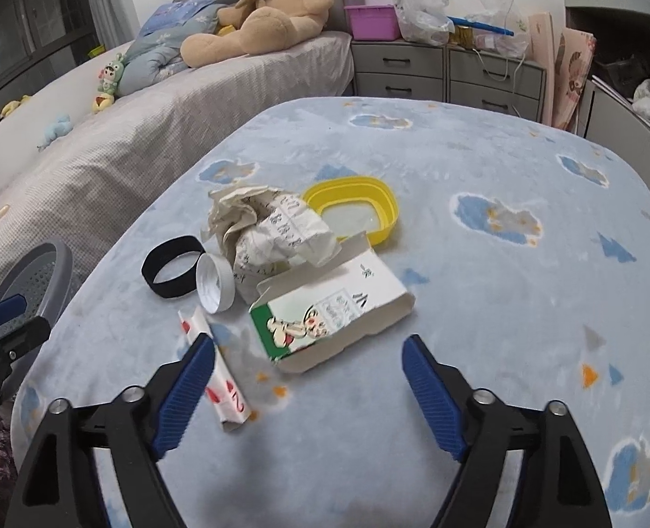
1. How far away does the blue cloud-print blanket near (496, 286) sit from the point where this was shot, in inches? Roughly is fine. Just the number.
7
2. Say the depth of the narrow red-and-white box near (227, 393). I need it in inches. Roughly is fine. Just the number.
5
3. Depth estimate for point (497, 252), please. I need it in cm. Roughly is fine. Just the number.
19
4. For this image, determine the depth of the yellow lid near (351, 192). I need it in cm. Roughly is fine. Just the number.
24
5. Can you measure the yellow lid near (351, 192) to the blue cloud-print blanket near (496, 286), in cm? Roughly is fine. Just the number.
14
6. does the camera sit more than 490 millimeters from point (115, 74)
Yes
